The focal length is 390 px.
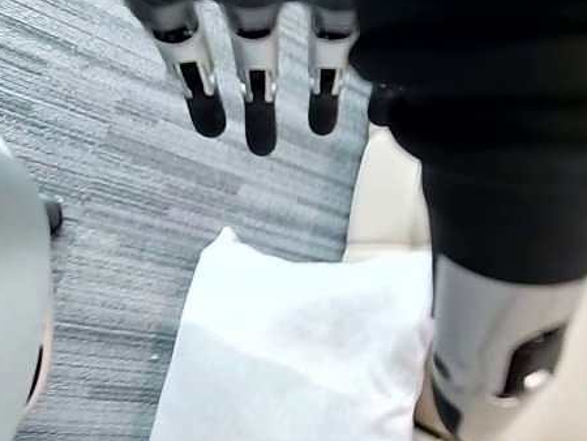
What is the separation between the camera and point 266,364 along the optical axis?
41.1 cm

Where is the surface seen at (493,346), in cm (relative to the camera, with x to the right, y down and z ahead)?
(3.9, 2.5, 7.8)

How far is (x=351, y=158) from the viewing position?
2.622 feet

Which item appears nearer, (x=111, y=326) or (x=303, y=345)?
(x=303, y=345)

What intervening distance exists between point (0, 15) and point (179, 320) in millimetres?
495

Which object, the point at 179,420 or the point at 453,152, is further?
the point at 179,420

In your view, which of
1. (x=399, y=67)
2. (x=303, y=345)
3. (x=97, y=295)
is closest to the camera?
(x=399, y=67)

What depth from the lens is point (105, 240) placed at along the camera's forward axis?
22.95 inches

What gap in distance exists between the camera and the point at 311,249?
0.74 meters

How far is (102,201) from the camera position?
0.58m

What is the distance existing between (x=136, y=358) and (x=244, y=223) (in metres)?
0.26

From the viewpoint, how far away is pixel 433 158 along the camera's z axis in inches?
2.58

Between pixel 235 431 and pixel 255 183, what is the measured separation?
40.3 cm

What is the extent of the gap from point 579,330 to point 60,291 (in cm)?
62.0

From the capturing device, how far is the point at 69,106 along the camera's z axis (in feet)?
1.88

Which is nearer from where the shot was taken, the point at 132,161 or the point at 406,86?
the point at 406,86

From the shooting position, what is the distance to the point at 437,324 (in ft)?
0.29

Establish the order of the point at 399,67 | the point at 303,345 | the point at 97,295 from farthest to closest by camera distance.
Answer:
the point at 97,295
the point at 303,345
the point at 399,67

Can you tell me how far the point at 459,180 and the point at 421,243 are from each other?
47.0 centimetres

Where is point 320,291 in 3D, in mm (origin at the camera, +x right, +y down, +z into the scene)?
(28, 73, 411)

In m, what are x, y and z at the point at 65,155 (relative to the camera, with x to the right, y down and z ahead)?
(-0.323, -0.092, 0.566)

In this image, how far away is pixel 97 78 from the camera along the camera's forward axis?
59.4 centimetres

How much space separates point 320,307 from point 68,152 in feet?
1.40
